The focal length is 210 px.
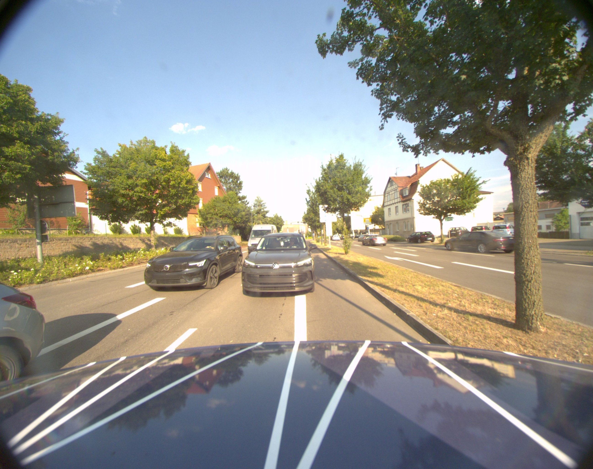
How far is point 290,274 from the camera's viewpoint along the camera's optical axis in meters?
4.75

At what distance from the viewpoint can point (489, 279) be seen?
6.85m

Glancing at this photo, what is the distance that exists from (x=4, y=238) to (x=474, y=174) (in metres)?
38.5

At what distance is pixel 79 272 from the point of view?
8668 mm

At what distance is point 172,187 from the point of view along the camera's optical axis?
14.3 meters

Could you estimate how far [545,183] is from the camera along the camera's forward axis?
41.2 ft

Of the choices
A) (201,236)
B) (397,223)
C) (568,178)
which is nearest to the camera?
(568,178)

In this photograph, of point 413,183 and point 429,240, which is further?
point 413,183

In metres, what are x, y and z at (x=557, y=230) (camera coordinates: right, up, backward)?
(41.03, 1.07, -32.89)

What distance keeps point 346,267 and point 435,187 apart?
1952 cm

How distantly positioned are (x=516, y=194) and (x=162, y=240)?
28.8m

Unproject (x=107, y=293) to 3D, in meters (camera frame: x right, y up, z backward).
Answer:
(-6.05, -1.80, -6.64)

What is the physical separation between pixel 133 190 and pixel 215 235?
2141 centimetres

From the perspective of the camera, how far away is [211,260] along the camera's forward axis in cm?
638

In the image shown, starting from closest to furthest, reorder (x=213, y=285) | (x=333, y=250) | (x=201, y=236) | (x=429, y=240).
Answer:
(x=213, y=285) → (x=333, y=250) → (x=429, y=240) → (x=201, y=236)

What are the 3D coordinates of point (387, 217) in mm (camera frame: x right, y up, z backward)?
(18248, 3855, -42264)

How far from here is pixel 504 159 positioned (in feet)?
8.95

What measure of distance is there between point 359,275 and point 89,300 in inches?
321

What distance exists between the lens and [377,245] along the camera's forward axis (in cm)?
2583

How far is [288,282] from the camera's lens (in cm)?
485

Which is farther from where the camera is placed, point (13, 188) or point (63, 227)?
point (63, 227)

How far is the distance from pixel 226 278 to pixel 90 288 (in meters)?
4.64
